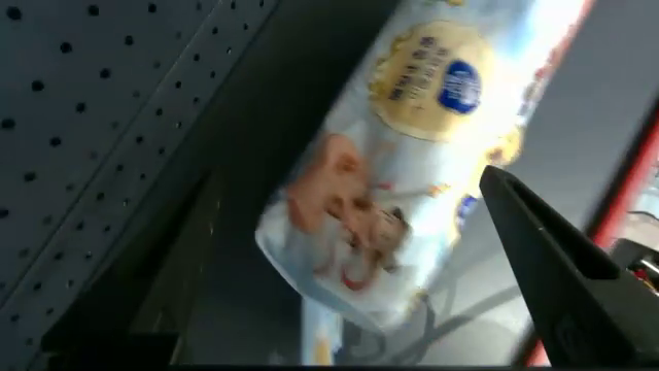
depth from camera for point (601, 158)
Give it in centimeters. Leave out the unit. 21.6
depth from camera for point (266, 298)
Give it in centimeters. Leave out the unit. 26.3
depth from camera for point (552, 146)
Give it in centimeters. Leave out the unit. 22.5
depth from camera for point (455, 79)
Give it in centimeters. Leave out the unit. 14.0
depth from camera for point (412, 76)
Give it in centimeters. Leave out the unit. 14.7
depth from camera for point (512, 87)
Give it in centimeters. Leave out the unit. 13.7
